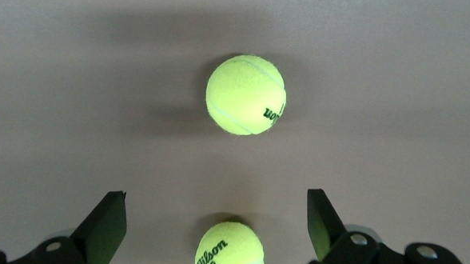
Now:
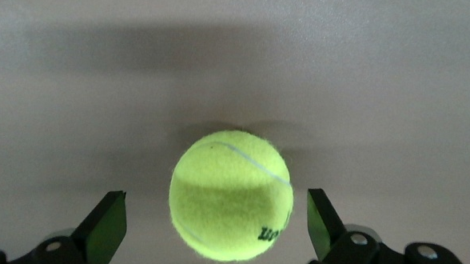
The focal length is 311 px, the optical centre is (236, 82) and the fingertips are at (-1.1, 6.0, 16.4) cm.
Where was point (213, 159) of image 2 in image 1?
[236, 68]
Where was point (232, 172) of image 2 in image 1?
[248, 74]
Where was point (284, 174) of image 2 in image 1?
[280, 82]
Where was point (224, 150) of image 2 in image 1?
[242, 63]
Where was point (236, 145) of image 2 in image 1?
[250, 61]
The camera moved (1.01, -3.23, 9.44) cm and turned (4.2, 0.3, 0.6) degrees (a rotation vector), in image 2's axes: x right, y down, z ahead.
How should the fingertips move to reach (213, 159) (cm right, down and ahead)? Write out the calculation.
Same point in image 1: (236, 68)
Lens distortion: small
Without the rotation = (236, 68) rotated by (-4.2, -0.3, -0.6) degrees = (234, 91)
Parallax in y = 91 − 159 = -68 px
Pixels from centre = 91 − 82 = 9 px
Depth = (focal length × move down − pixels from centre × move ahead) / parallax = (311 × (-3.23) − 9 × 9.44) / (-68) = (-1004.53 − 84.96) / (-68) = -1089.49 / (-68) = 16.0 cm
Right of the camera = (x − centre x) × depth / focal length = (213 − 236) × 16.0 / 311 = -1.2 cm
Down from the camera = (y − centre y) × depth / focal length = (159 − 82) × 16.0 / 311 = 4.0 cm
From the fingertips = (right, down, depth) − fingertips = (-1.2, 4.0, 16.0) − (-1.1, 6.0, 16.4) = (-0.1, -2.0, -0.4) cm
If I closed now, would that point be between the fingertips? no
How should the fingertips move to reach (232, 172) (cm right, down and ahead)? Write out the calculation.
Same point in image 1: (248, 74)
Lens distortion: small
Without the rotation = (248, 74) rotated by (-4.2, -0.3, -0.6) degrees = (246, 97)
Parallax in y = 97 − 172 = -75 px
Pixels from centre = 97 − 82 = 15 px
Depth = (focal length × move down − pixels from centre × move ahead) / parallax = (311 × (-3.23) − 15 × 9.44) / (-75) = (-1004.53 − 141.6) / (-75) = -1146.13 / (-75) = 15.3 cm
Right of the camera = (x − centre x) × depth / focal length = (232 − 236) × 15.3 / 311 = -0.2 cm
Down from the camera = (y − centre y) × depth / focal length = (172 − 82) × 15.3 / 311 = 4.4 cm
From the fingertips = (right, down, depth) − fingertips = (-0.2, 4.4, 15.3) − (-1.1, 6.0, 16.4) = (0.9, -1.6, -1.1) cm
If I closed now, would that point be between the fingertips? maybe
